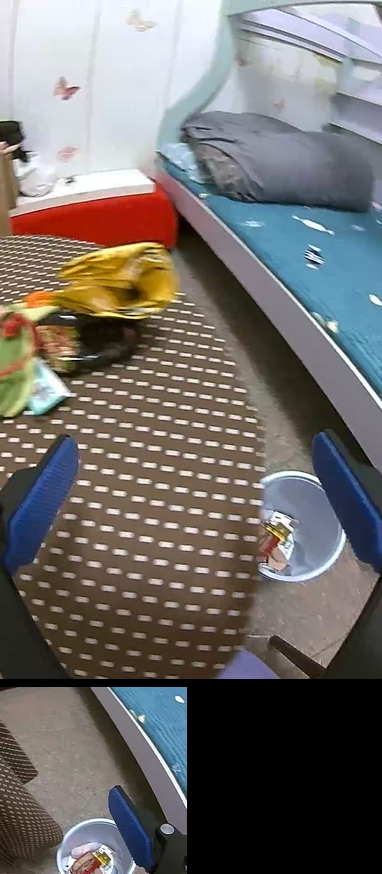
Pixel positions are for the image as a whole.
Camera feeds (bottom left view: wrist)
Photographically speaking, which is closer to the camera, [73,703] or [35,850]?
[35,850]

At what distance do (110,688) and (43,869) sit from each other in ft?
2.674

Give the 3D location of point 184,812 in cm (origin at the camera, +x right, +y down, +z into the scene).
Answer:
(27.0, 10.5, 53.9)

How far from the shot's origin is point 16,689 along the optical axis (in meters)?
1.382

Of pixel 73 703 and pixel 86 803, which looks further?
pixel 73 703

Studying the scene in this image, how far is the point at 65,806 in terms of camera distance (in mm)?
939

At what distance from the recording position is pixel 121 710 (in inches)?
29.77

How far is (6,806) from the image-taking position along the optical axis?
0.278 metres

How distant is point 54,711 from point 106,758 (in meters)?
0.503

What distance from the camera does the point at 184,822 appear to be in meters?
0.548

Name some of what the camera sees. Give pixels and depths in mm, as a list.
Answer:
- white bin (95, 856): 771 mm
- bed (167, 690): 765 mm

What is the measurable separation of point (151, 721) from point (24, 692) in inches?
44.64

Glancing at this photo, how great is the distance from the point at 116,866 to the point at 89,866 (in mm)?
126

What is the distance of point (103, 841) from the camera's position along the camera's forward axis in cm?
79.9

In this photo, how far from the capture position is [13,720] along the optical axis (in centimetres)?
120.7

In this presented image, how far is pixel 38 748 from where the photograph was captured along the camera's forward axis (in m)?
1.103

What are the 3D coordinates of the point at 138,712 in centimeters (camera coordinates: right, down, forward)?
(17.2, -23.4, 68.4)

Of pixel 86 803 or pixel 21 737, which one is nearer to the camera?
pixel 86 803
